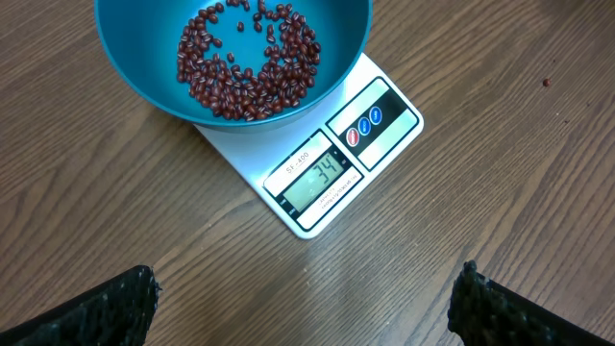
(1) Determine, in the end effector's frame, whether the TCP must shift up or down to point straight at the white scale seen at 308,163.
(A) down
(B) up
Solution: (A)
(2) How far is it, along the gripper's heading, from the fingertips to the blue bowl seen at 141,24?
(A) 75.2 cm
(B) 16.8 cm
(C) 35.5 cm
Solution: (B)
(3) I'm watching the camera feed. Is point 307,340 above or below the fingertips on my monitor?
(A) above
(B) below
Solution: (B)
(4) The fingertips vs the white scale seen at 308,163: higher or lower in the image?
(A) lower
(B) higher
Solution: (A)
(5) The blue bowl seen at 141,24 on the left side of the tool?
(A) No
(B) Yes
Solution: (B)
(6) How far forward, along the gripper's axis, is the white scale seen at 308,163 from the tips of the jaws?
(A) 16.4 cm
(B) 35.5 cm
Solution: (A)
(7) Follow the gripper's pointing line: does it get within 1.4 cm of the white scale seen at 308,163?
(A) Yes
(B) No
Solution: (B)
